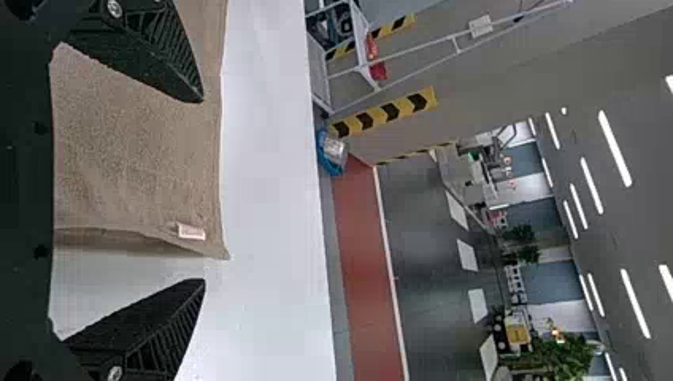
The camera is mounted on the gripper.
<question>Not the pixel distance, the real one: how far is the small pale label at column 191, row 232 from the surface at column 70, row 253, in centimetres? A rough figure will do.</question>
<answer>8 cm</answer>
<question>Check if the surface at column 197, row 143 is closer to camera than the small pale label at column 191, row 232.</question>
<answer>No</answer>
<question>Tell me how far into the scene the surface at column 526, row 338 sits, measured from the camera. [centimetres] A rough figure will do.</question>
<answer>743 cm</answer>
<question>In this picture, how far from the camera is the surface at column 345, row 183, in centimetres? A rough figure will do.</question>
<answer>262 cm</answer>
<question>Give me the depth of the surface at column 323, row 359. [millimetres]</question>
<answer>432 mm</answer>
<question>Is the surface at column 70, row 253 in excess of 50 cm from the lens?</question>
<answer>No</answer>
